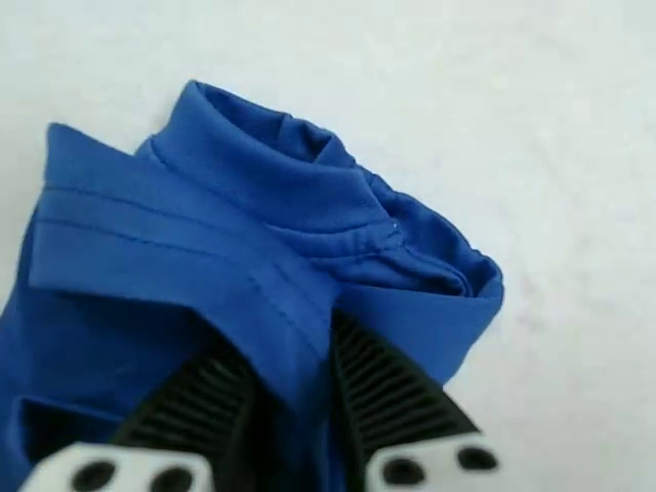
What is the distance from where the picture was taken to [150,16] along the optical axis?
0.472ft

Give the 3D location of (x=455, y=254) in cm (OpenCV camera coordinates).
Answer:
(3.8, 0.3, 13.7)

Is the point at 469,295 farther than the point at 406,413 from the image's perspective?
Yes

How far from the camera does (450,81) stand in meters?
0.137

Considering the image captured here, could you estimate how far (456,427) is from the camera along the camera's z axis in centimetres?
8.3

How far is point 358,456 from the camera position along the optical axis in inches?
3.07

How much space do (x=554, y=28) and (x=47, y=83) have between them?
15.4cm

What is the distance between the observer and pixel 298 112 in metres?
0.143

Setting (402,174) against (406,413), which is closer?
(406,413)

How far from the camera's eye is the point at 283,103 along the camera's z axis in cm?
14.4

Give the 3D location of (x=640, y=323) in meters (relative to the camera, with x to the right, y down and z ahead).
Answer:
(0.095, 0.023, 0.140)

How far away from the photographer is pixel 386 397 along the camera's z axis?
0.302ft

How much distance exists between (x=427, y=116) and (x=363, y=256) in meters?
0.047

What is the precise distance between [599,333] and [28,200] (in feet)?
0.617

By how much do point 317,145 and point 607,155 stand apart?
0.278ft

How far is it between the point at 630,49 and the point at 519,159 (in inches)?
1.65

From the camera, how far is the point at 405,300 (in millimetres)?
132

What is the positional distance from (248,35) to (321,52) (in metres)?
0.023

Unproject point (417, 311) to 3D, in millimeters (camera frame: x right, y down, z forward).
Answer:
(26, 19, 132)

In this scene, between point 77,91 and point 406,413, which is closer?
point 406,413

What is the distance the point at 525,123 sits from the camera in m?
0.137
